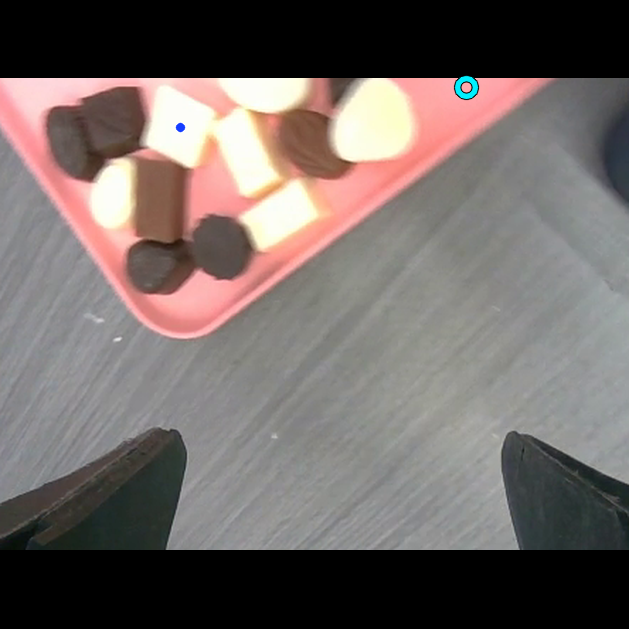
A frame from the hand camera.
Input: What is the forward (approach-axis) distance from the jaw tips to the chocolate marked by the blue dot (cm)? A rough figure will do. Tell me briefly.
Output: Roughly 15 centimeters.
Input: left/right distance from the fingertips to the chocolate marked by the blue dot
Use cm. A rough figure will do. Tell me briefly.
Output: That's 7 centimeters to the left.
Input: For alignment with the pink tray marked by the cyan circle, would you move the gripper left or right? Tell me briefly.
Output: right
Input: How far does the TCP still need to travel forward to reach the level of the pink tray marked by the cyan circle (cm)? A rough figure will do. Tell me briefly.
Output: Approx. 15 centimeters.
